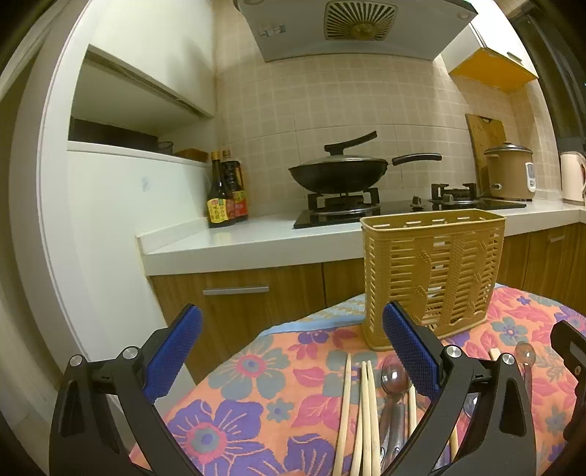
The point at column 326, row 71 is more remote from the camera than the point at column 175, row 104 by 6.5 in.
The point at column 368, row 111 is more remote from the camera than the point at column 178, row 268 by 16.4 in.
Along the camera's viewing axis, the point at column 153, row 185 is 19.5 in out.
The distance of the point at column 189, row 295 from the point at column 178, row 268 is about 2.6 in.
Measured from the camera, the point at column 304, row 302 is 17.2 in away.
